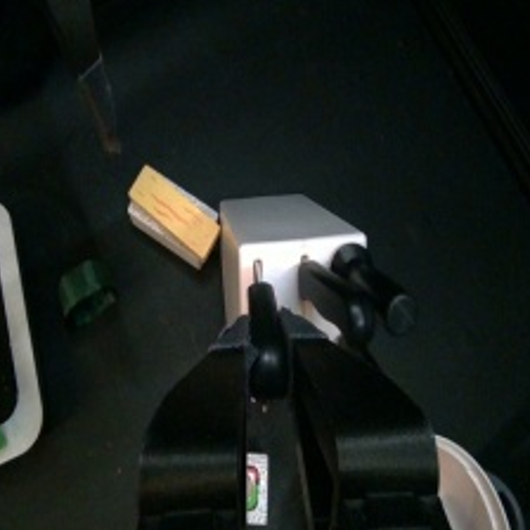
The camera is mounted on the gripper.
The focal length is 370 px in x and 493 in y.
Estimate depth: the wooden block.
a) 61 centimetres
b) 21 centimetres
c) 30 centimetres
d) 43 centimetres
c) 30 centimetres

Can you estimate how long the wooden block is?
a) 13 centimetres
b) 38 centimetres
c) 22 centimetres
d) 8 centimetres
d) 8 centimetres

